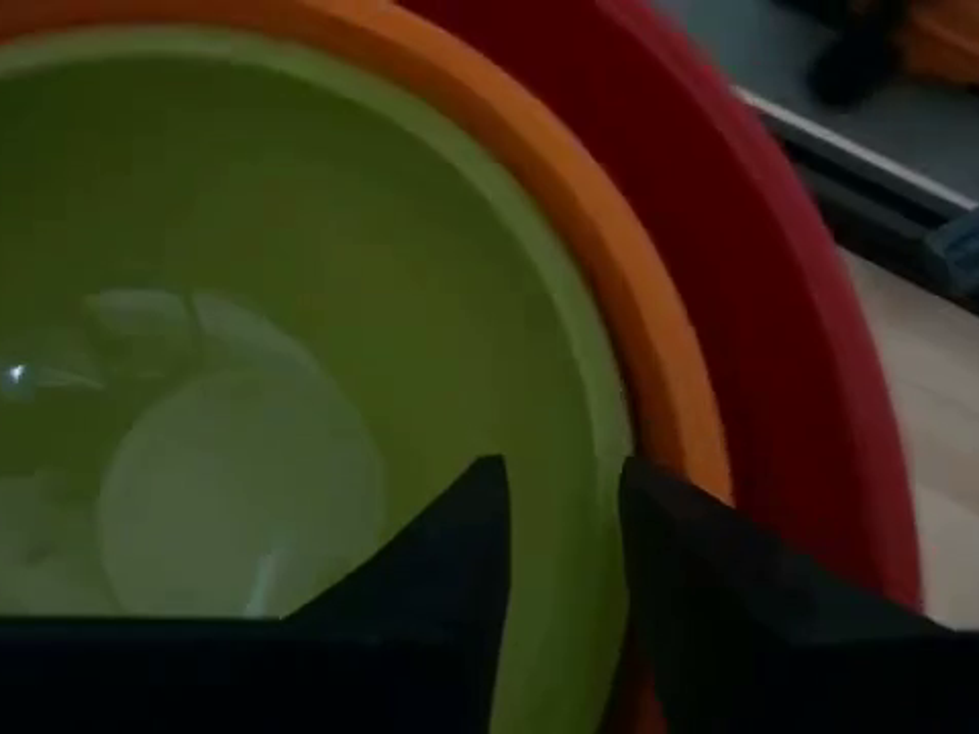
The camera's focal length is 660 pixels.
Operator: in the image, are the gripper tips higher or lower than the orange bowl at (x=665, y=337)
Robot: lower
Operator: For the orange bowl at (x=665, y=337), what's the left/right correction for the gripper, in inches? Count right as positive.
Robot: 0.7
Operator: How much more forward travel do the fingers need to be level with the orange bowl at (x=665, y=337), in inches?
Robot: 0.2
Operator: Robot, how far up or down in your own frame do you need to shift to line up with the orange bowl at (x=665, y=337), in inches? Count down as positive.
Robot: -0.9
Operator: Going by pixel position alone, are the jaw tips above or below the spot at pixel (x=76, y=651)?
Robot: above
